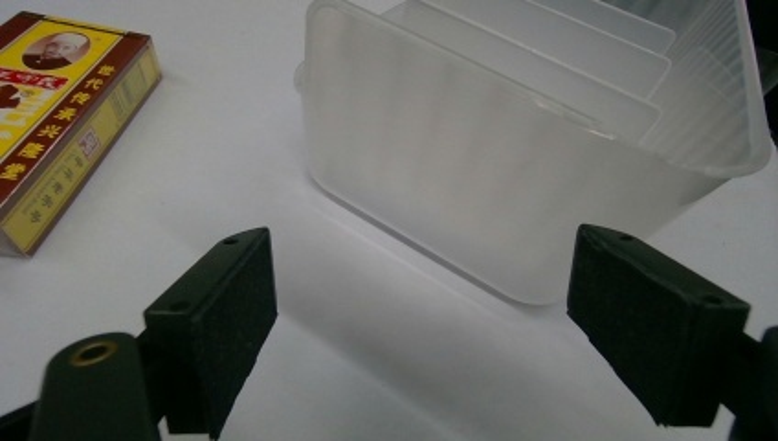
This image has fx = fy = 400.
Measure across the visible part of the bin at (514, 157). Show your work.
True span ≈ 14.6 cm
Edges: (307, 152), (769, 152)
Apparent span = 769 − 307 = 462 px
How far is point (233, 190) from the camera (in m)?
0.179
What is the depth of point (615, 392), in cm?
15.5
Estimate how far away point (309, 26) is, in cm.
11.6
